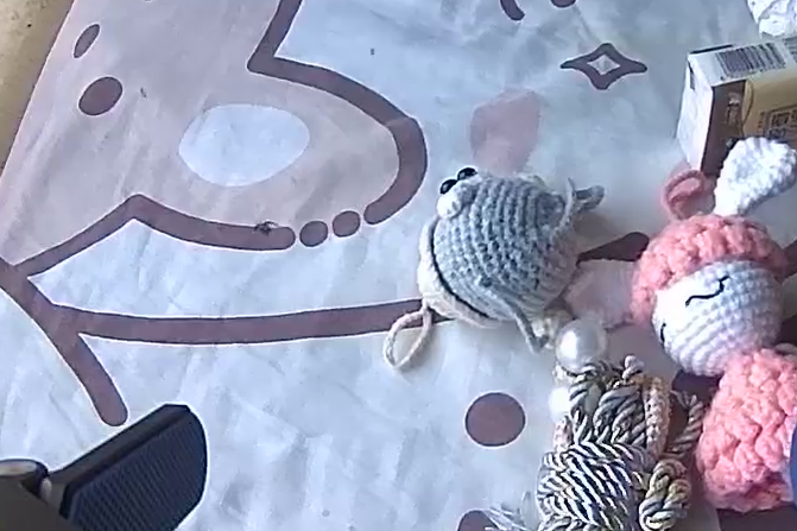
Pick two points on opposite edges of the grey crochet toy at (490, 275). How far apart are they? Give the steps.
Actual span ≈ 5.2 cm
Edge pixels: (419, 257), (562, 295)
Span in the image = √((562 - 419)² + (295 - 257)²) = 148 px
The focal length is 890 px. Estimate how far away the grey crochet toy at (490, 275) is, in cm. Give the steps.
Depth = focal length · actual span / span in the image = 890 · 5.2 / 148 = 31.3 cm
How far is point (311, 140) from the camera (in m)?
0.388
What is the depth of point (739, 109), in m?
0.329
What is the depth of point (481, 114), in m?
0.383
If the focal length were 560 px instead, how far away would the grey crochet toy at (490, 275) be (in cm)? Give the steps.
Depth = focal length · actual span / span in the image = 560 · 5.2 / 148 = 19.7 cm
